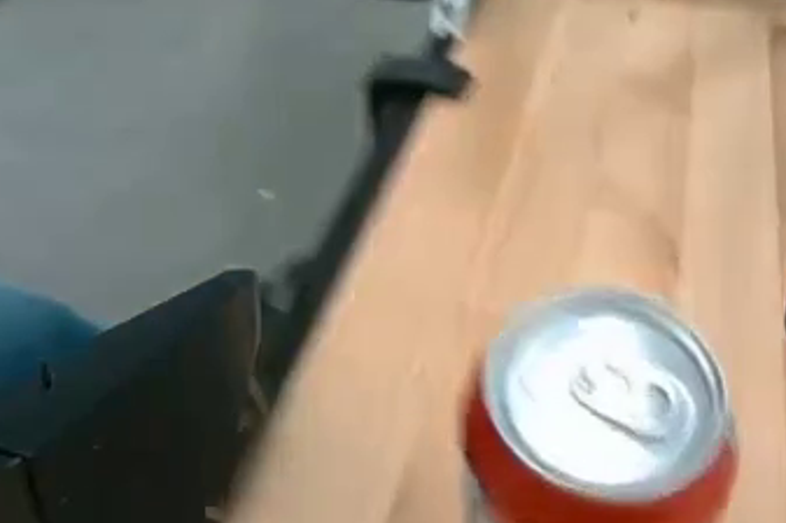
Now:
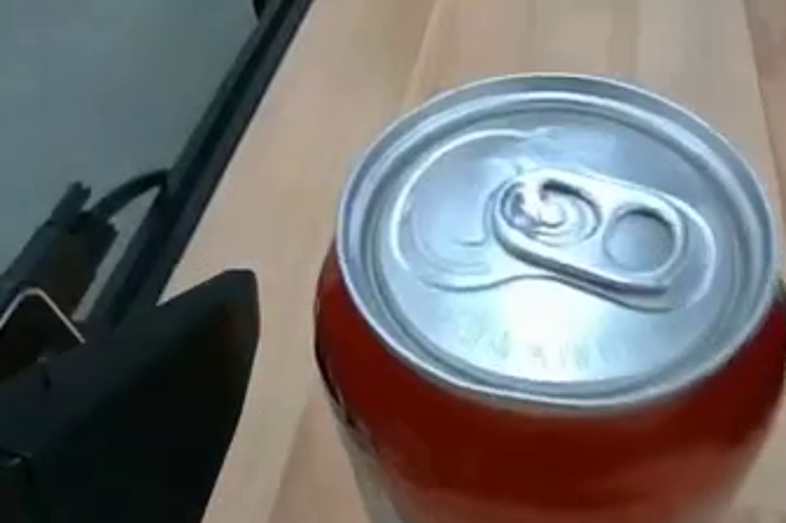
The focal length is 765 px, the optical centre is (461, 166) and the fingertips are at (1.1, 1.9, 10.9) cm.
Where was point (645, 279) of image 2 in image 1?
[650, 429]
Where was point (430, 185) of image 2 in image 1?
[540, 357]
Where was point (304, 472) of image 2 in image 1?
[410, 506]
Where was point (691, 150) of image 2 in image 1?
[690, 349]
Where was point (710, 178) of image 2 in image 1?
[698, 367]
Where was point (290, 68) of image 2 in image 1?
[400, 184]
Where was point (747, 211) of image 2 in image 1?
[714, 390]
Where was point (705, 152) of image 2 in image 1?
[697, 352]
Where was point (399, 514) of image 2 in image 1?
out of view
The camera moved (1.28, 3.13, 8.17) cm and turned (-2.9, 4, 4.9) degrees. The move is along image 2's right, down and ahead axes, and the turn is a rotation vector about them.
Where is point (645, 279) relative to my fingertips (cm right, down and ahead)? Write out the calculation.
In image 1: (650, 429)
Lens distortion: small
With the camera's turn undone = (650, 429) rotated by (2.9, -4, -4.9) degrees = (611, 369)
Parallax in y = 369 - 279 = 90 px
Pixels from centre = 369 - 166 = 203 px
Depth = (focal length * move down - pixels from centre * move ahead) / parallax = (765 * 3.13 - 203 * 8.17) / 90 = (2394.45 - 1658.51) / 90 = 735.94 / 90 = 8.2 cm
Right of the camera = (x - centre x) * depth / focal length = (645 - 461) * 8.2 / 765 = 2.0 cm
Down from the camera = (y - centre y) * depth / focal length = (279 - 166) * 8.2 / 765 = 1.2 cm
Offset = (right, down, depth) - fingertips = (2.0, 1.2, 8.2) - (1.1, 1.9, 10.9) = (0.9, -0.7, -2.7) cm
Would closing now pinch that exact spot? maybe
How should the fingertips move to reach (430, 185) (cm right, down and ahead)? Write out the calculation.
In image 1: (540, 357)
Lens distortion: small
With the camera's turn undone = (540, 357) rotated by (2.9, -4, -4.9) degrees = (500, 310)
Parallax in y = 310 - 185 = 125 px
Pixels from centre = 310 - 166 = 144 px
Depth = (focal length * move down - pixels from centre * move ahead) / parallax = (765 * 3.13 - 144 * 8.17) / 125 = (2394.45 - 1176.48) / 125 = 1217.97 / 125 = 9.7 cm
Right of the camera = (x - centre x) * depth / focal length = (430 - 461) * 9.7 / 765 = -0.4 cm
Down from the camera = (y - centre y) * depth / focal length = (185 - 166) * 9.7 / 765 = 0.2 cm
Offset = (right, down, depth) - fingertips = (-0.4, 0.2, 9.7) - (1.1, 1.9, 10.9) = (-1.5, -1.7, -1.2) cm
Would closing now pinch that exact spot? no
